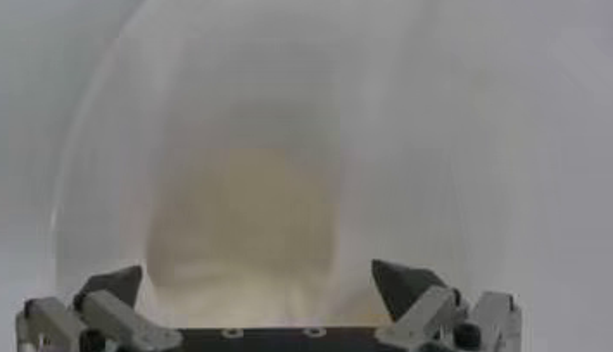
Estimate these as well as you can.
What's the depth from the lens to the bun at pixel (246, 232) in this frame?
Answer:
Roughly 253mm
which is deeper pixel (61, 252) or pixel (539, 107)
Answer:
Pixel (539, 107)
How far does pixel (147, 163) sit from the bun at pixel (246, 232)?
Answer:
Roughly 54mm
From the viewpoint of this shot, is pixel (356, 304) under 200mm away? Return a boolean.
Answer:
False
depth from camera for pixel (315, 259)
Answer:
Roughly 265mm
